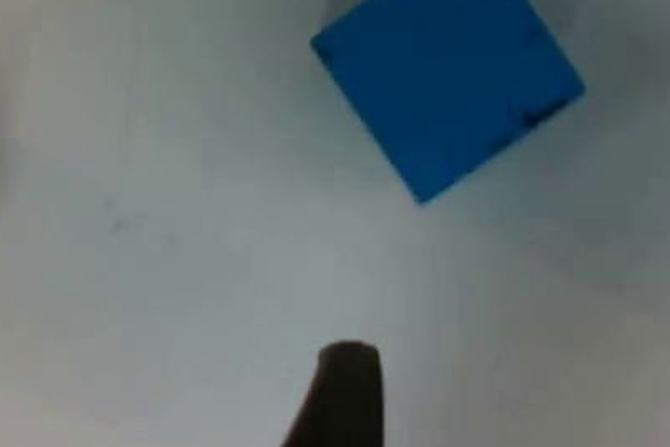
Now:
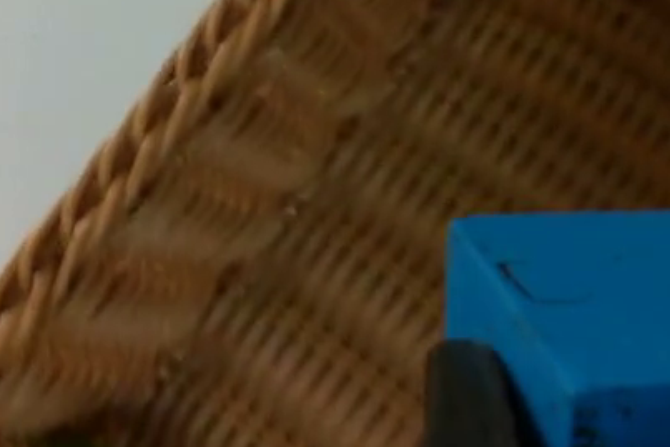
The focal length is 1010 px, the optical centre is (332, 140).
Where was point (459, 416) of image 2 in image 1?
on the gripper
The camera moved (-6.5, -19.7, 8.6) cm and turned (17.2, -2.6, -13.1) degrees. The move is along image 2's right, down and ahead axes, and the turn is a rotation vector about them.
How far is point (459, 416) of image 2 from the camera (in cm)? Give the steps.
Same point in image 1: it moves with the camera, so can't triangulate
Depth by eye ~ 9.6 cm
